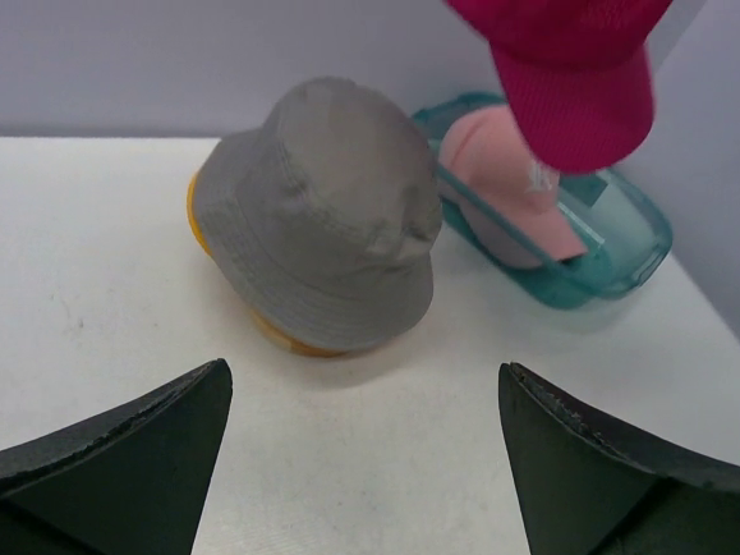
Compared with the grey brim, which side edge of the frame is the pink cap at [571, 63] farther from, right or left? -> left
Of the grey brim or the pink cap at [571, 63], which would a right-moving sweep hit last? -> the pink cap
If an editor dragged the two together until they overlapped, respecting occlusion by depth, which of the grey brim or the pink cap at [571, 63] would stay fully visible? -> the pink cap
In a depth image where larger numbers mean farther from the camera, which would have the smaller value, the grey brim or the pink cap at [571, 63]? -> the pink cap
